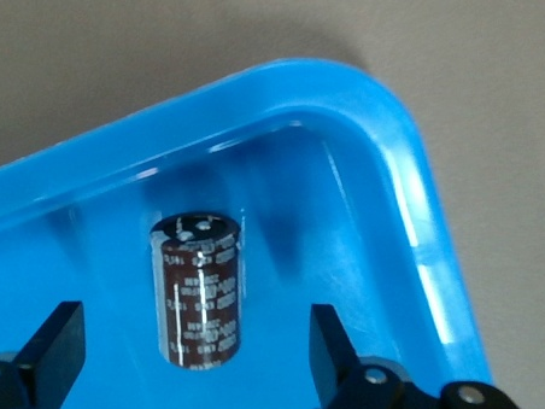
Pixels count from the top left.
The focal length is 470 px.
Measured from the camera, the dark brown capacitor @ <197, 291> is 15 cm away.
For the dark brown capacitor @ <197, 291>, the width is 3 cm.
